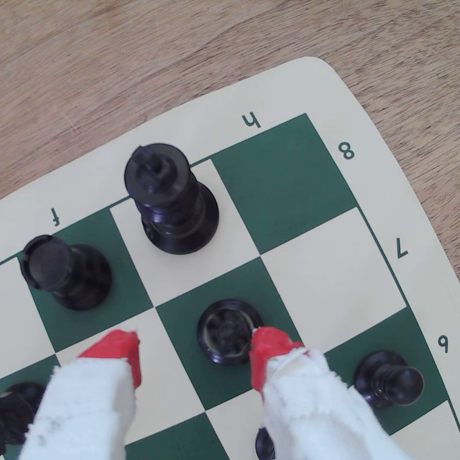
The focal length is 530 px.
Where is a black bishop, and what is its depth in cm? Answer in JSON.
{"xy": [228, 332], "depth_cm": 14.7}
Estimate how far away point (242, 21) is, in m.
0.186
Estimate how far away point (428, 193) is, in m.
0.169
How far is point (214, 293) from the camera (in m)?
0.166
